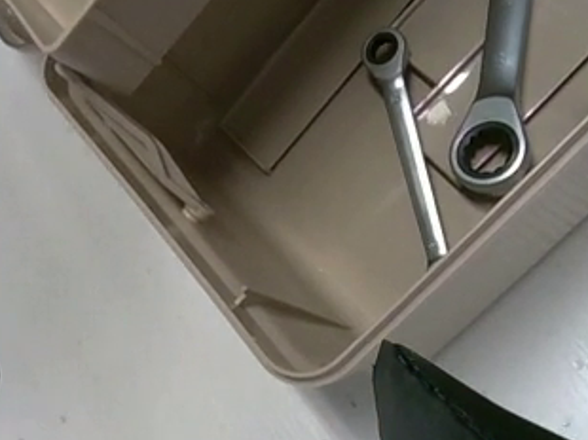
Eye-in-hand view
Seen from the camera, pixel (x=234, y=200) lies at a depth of 15 in.
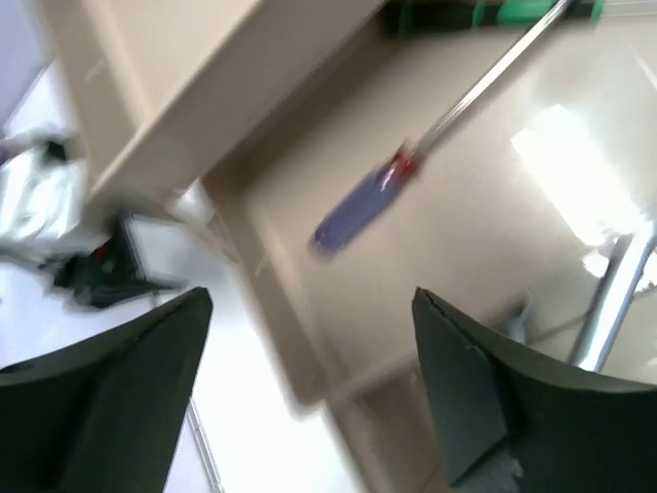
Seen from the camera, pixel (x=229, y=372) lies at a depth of 17 in.
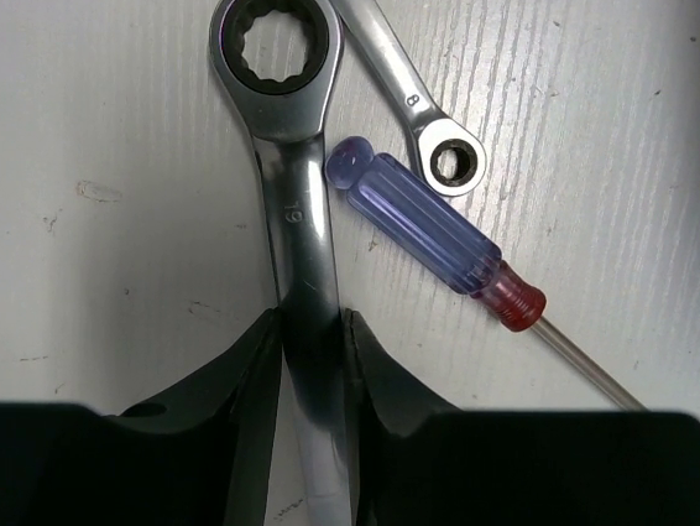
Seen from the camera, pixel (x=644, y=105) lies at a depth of 5 in.
